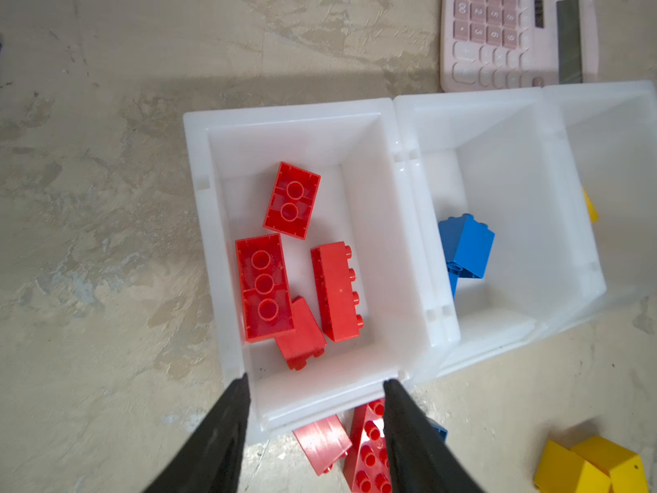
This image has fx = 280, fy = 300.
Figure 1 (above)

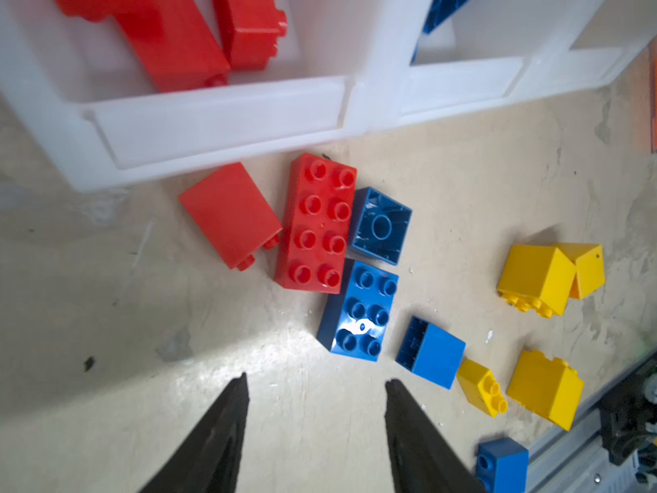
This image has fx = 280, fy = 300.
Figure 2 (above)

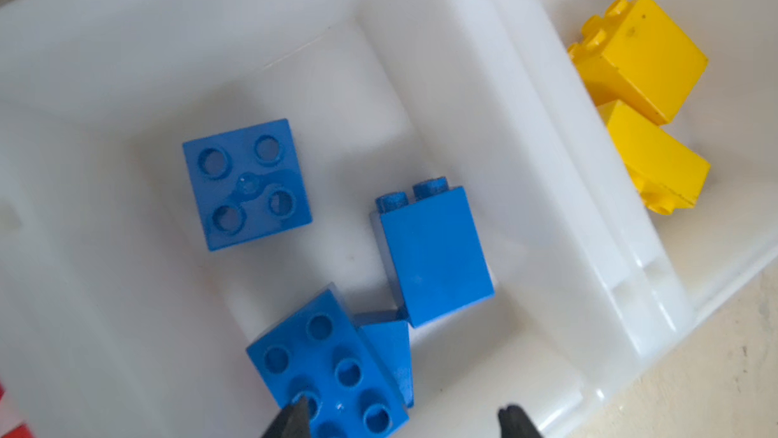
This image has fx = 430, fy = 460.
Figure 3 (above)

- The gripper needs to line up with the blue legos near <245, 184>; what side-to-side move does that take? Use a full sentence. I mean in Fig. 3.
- The horizontal offset in the image from the tool tip to the blue legos near <245, 184> is 4.7 centimetres left.
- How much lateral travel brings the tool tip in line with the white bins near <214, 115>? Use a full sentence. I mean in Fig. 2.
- Measured sideways from the fingers, the position of the white bins near <214, 115> is 3.6 centimetres left.
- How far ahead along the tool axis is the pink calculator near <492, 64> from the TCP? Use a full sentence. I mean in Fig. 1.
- Along the tool axis, the pink calculator near <492, 64> sits beyond the tool tip by 25.0 centimetres.
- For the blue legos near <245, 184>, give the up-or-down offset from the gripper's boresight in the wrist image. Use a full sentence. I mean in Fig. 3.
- In the tool frame, the up-or-down offset from the tool line to the blue legos near <245, 184> is 3.1 centimetres up.
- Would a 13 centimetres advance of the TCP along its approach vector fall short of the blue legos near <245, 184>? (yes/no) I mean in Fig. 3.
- No.
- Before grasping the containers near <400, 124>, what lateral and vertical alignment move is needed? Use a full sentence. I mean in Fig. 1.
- The alignment correction needed for the containers near <400, 124> in the end effector's frame is 5.2 centimetres right and 7.1 centimetres up.
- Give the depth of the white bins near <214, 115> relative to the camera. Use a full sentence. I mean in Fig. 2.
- The distance between the lens and the white bins near <214, 115> is 9.9 centimetres.
